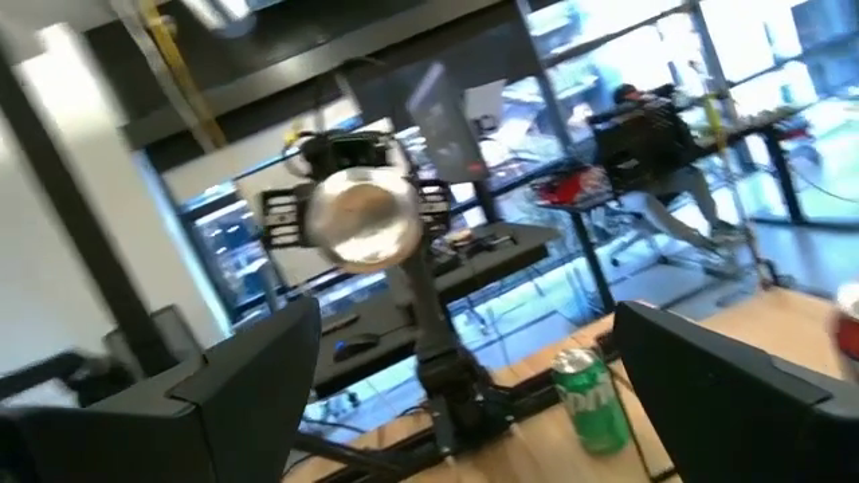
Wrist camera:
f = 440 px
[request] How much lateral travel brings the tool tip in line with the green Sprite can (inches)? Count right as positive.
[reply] 6.1
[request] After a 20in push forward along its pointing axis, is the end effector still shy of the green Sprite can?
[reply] no
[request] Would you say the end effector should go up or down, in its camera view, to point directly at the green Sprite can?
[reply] down
